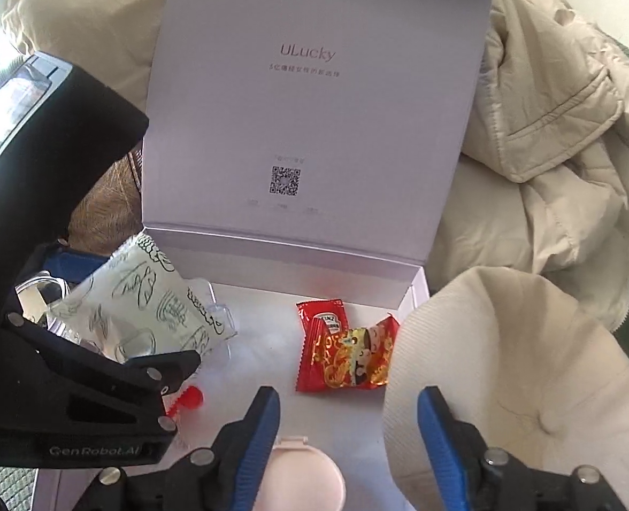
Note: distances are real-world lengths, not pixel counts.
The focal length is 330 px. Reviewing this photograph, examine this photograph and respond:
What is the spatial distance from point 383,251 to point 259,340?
11.2 centimetres

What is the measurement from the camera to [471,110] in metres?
0.192

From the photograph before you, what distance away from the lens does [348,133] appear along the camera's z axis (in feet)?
0.657

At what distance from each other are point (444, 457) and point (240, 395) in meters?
0.158

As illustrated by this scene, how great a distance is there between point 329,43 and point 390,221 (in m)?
0.130

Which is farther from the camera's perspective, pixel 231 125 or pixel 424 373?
pixel 231 125

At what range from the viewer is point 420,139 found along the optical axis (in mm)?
198

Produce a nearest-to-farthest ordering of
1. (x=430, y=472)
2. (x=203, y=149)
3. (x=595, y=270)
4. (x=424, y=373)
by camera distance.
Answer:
(x=430, y=472)
(x=424, y=373)
(x=203, y=149)
(x=595, y=270)

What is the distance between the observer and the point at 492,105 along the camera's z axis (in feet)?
0.614

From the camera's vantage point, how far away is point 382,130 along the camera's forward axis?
19.8 centimetres

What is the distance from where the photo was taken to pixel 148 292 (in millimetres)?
162

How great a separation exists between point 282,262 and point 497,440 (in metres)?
0.187

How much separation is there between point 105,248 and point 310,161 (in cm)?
20.8

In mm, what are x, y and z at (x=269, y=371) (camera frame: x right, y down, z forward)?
(-32, 80, 218)

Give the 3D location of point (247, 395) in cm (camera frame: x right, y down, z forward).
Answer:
(-4.7, 9.2, 20.3)

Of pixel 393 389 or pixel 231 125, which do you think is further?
pixel 231 125

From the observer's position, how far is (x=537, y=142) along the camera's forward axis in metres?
0.235

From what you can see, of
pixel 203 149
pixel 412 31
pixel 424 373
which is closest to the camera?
pixel 424 373

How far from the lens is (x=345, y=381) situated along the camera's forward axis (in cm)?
19.6

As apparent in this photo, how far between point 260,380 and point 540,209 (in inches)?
10.13

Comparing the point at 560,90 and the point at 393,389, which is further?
the point at 560,90

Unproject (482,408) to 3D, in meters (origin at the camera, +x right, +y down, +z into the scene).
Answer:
(0.063, 0.056, 0.103)

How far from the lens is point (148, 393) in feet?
0.354
